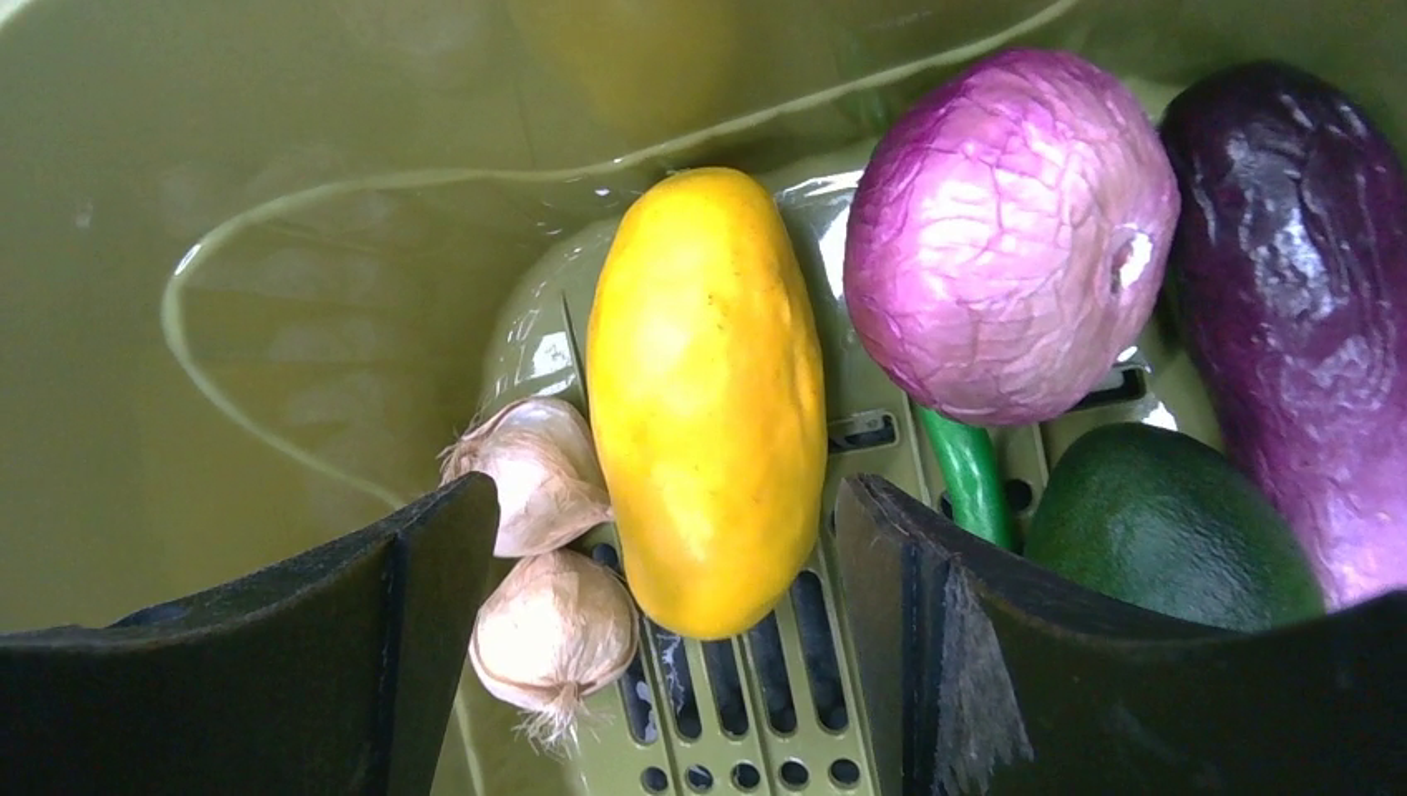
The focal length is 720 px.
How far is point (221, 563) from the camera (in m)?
0.154
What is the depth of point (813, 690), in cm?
22.1
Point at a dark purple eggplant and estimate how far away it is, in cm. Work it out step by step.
Position in the image: (1286, 266)
Edges: (1278, 64), (1303, 544)
Span in pixels = √((1303 - 1278)² + (544 - 64)²) = 481 px
True span ≈ 9.7 cm
Distance from the camera = focal length × true span / span in pixels = 720 × 9.7 / 481 = 14.5 cm
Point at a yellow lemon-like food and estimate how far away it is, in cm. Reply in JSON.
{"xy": [705, 385], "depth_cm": 15.9}
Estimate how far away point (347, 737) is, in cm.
8.5
